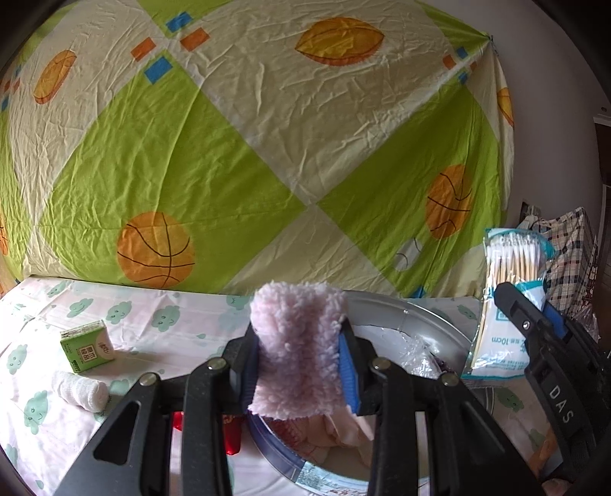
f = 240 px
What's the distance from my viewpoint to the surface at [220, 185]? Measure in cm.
Somewhere near 30 centimetres.
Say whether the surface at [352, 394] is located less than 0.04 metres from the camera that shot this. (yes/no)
no
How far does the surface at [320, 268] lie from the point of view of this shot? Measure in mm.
It's 421 millimetres away.
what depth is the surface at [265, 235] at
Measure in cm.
That's 36 centimetres.
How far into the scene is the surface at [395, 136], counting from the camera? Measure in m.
0.32 metres or so.
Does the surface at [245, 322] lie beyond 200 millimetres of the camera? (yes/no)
yes
